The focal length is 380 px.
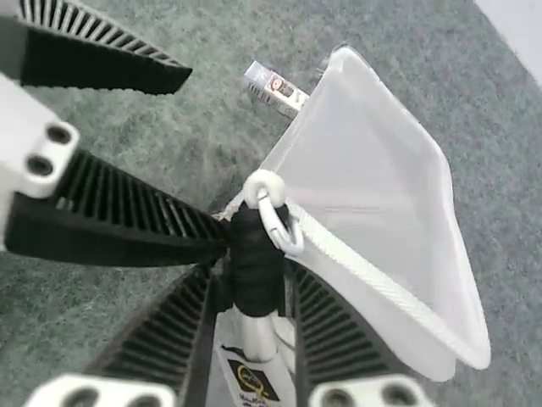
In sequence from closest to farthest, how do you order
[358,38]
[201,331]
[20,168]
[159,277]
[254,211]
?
[20,168], [201,331], [254,211], [159,277], [358,38]

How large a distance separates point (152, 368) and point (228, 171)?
19.8 cm

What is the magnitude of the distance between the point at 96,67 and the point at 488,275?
311 millimetres

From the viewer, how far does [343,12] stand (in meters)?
0.347

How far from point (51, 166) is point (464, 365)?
0.974ft

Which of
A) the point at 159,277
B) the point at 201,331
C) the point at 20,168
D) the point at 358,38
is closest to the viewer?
the point at 20,168

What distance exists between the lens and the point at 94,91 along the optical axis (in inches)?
10.31

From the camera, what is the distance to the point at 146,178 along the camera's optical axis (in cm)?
25.5

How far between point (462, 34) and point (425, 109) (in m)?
0.111

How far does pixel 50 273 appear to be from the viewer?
223mm

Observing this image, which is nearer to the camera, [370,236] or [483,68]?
[370,236]

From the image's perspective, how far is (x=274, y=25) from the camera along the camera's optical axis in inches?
12.61

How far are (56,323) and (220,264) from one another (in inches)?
5.83

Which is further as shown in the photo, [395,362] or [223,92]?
[223,92]

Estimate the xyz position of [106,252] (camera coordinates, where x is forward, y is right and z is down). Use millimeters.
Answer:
(90, -41, 11)

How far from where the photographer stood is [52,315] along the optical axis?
217mm

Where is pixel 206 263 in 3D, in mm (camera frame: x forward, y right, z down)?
(121, -23, 19)

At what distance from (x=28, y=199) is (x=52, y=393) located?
3.8cm

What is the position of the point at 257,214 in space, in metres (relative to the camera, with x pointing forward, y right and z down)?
(0.123, -0.007, 0.003)

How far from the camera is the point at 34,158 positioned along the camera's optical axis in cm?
7.9

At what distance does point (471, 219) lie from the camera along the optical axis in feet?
1.057

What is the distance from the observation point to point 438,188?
298 millimetres

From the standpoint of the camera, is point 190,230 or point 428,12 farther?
point 428,12
